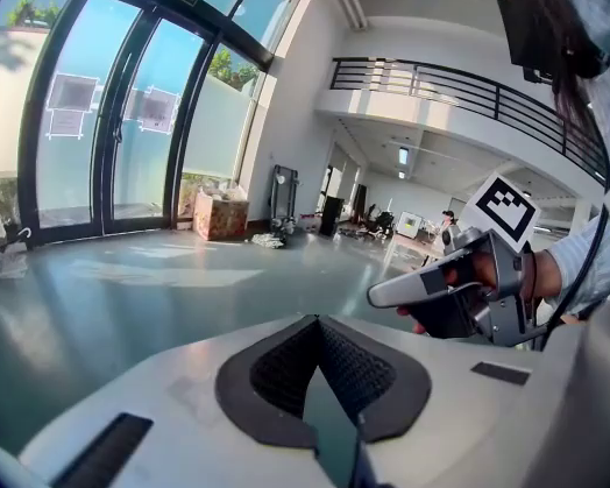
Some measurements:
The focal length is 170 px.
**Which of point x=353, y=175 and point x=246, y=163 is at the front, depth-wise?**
Point x=246, y=163, by the look of it.

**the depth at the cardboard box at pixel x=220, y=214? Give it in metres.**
That's 2.01 m.

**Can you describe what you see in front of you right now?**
I see a bright, open indoor hall with tall glass doors, an upper balcony, and a person's hand holding a gripper device with a black-and-white marker on it.

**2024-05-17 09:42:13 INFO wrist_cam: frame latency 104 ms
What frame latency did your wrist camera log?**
104 ms

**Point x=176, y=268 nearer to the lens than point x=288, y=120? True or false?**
true

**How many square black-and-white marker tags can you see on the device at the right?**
One

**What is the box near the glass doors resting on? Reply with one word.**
Floor

